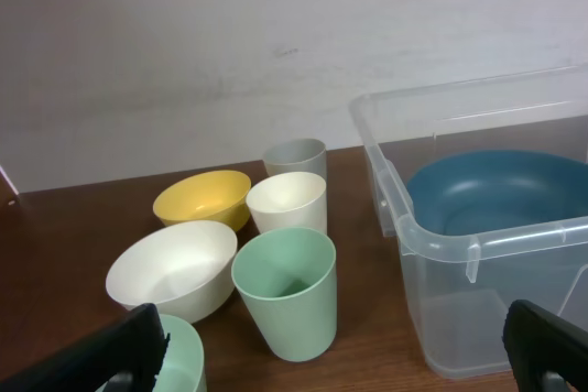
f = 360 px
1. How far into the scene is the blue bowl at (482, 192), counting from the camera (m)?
The blue bowl at (482, 192) sits about 0.412m away.
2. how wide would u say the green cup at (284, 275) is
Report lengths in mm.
63mm wide.
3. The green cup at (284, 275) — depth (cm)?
29.8cm or so.
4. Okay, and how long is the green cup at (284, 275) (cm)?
It comes to about 9.7cm.
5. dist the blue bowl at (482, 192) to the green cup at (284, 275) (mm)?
approx 250mm
